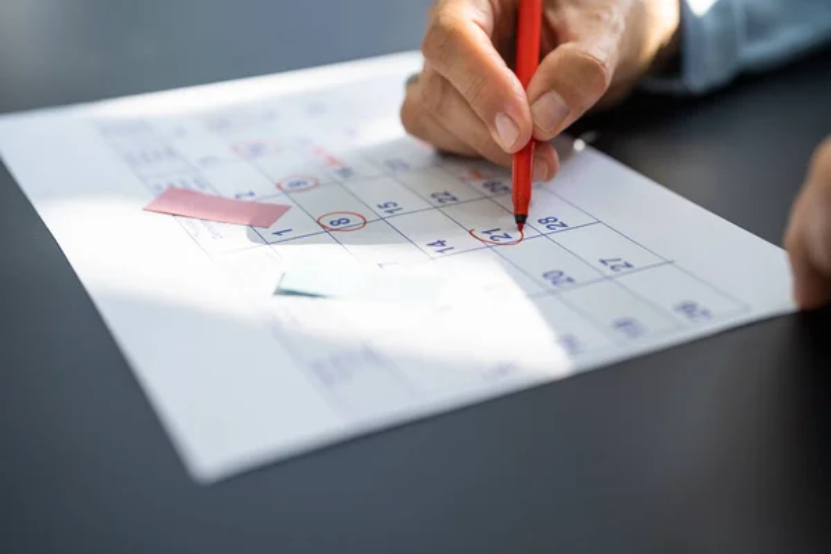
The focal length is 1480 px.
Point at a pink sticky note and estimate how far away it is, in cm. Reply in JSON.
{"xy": [216, 208], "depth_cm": 49.6}
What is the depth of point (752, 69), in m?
0.613
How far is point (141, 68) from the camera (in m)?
0.626
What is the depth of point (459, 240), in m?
0.476
